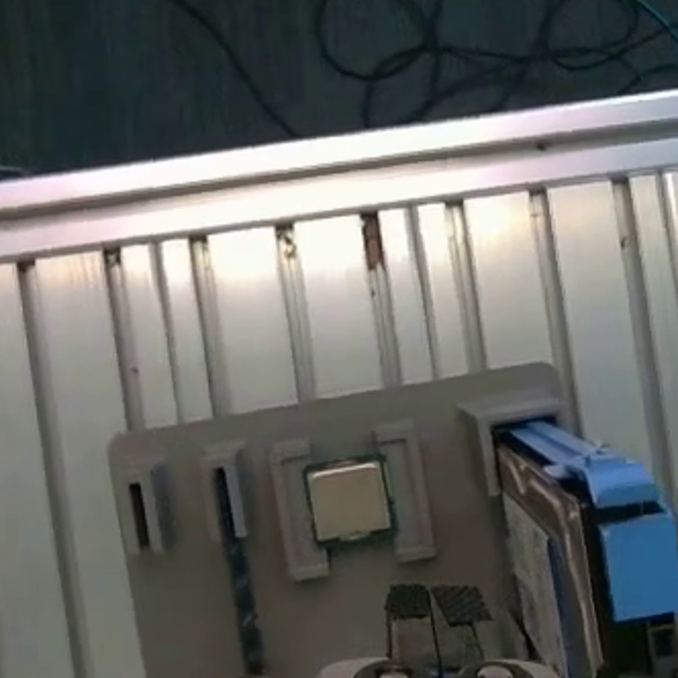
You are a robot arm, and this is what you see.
- camera depth of the disk (inches): 8.7
- the processor chip width (inches): 1.3
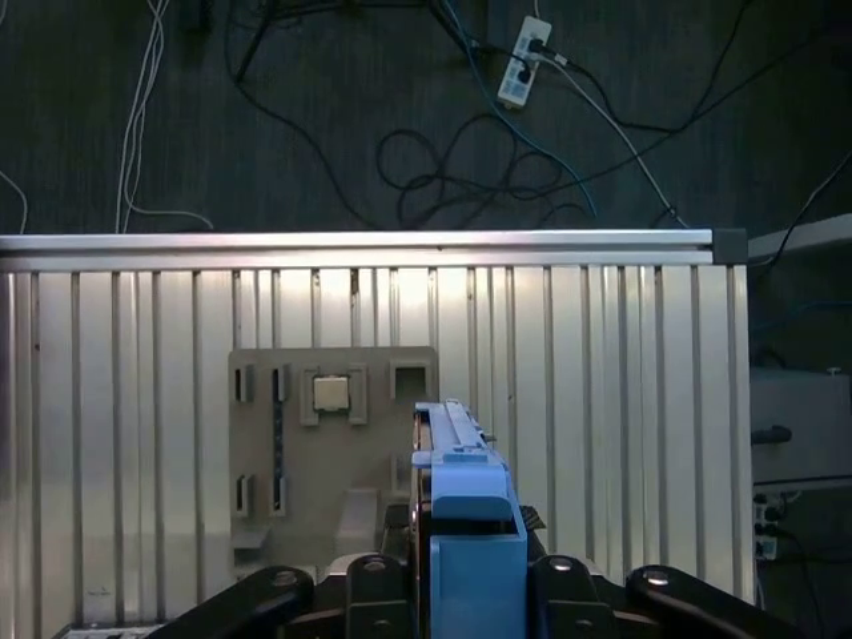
- camera depth of the grey fixture plate (inches): 20.8
- the small processor chip width (inches): 1.3
